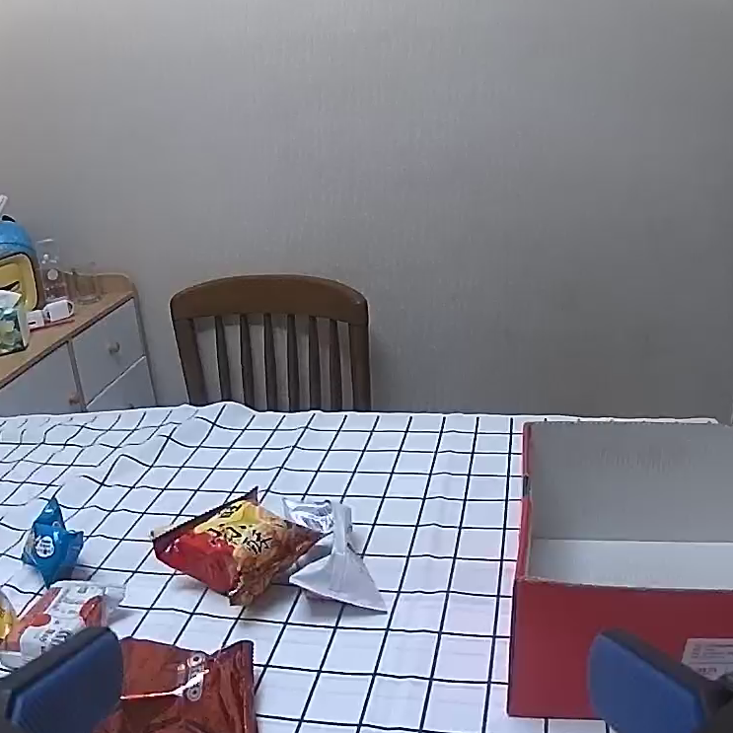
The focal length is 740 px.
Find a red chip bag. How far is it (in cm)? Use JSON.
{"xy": [235, 549], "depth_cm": 54.8}
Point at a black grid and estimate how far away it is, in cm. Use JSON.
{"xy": [388, 731], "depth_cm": 44.2}
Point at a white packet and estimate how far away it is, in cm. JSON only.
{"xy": [333, 571], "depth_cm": 54.8}
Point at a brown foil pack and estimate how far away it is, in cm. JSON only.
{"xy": [180, 696], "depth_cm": 42.8}
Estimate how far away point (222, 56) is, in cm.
129.9
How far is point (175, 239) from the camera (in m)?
1.489
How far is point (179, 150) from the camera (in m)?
1.401
